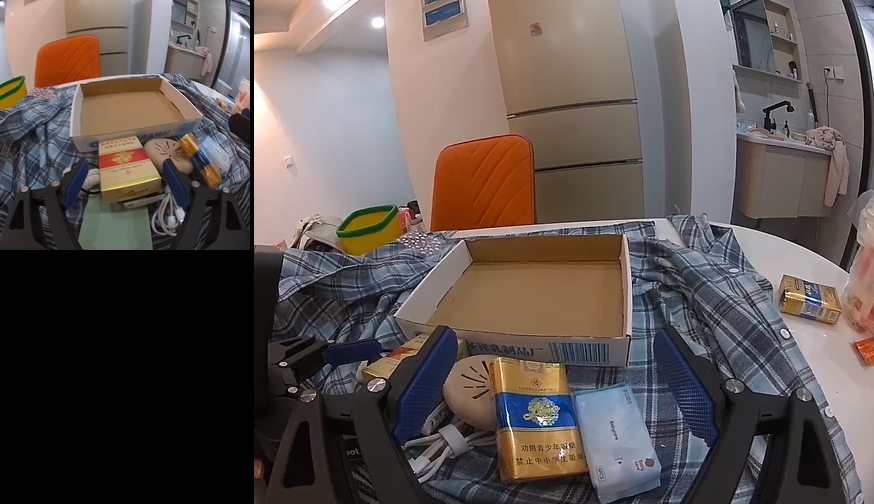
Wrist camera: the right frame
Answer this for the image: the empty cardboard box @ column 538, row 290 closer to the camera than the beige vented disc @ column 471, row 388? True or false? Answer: false
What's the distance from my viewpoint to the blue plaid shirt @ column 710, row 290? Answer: roughly 23.7 centimeters
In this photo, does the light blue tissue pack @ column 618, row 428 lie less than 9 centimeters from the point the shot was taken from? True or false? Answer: false
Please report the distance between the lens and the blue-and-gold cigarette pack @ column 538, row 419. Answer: roughly 14.7 centimeters
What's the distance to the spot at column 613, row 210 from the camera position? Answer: roughly 114.2 centimeters
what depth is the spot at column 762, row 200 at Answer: roughly 110.5 centimeters
